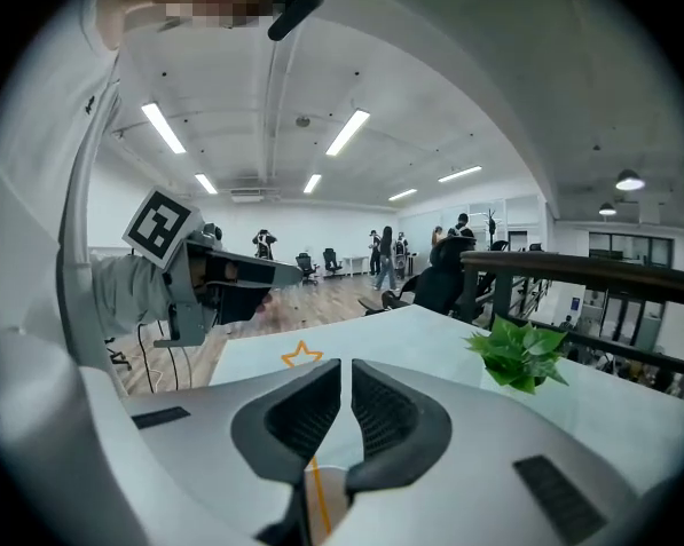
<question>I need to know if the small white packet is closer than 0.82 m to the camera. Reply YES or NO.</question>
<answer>Not in frame</answer>
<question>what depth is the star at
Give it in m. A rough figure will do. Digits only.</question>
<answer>0.4</answer>
